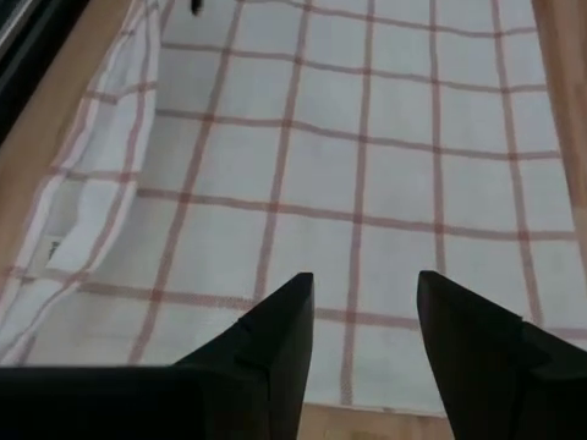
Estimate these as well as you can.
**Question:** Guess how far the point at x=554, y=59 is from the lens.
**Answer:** Roughly 12.6in.

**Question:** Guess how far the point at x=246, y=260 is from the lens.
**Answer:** Roughly 10.1in.

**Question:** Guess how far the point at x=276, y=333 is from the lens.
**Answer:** Roughly 2.7in.

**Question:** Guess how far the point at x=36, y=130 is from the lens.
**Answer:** Roughly 11.7in.

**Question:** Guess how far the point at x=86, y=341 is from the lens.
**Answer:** Roughly 9.4in.

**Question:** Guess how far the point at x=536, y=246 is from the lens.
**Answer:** Roughly 9.9in.

